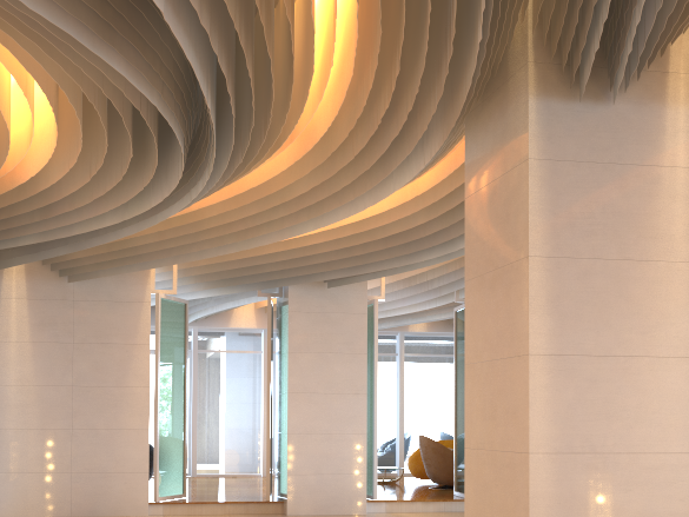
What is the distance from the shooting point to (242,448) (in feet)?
76.0

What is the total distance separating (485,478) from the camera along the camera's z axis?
724 cm

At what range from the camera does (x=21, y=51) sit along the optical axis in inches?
293

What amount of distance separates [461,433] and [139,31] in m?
12.1

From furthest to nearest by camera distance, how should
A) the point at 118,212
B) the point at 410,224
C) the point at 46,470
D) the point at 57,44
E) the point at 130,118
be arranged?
the point at 46,470 → the point at 410,224 → the point at 118,212 → the point at 130,118 → the point at 57,44

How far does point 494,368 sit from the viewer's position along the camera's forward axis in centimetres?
720

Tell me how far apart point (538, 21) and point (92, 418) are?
10.6 m

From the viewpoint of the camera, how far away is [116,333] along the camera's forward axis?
15.7 metres

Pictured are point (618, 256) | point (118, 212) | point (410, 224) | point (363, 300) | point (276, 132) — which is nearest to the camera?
point (618, 256)

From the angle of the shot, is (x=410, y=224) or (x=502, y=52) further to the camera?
(x=410, y=224)

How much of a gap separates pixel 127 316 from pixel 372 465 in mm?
4496

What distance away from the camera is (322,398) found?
1596 cm

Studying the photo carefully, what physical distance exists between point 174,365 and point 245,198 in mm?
5503

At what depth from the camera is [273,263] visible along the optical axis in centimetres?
1557

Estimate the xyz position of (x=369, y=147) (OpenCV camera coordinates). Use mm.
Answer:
(214, -956, 9340)

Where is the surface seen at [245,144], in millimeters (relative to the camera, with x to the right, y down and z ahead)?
(-820, -932, 8788)

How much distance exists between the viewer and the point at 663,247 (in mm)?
6916

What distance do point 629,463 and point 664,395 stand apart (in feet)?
1.67

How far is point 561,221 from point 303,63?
9.21ft

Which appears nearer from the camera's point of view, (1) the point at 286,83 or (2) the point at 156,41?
(2) the point at 156,41

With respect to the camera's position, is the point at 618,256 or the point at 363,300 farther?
the point at 363,300

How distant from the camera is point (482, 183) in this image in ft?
25.1

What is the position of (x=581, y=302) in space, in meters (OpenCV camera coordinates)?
(1.52, 0.28, 6.74)
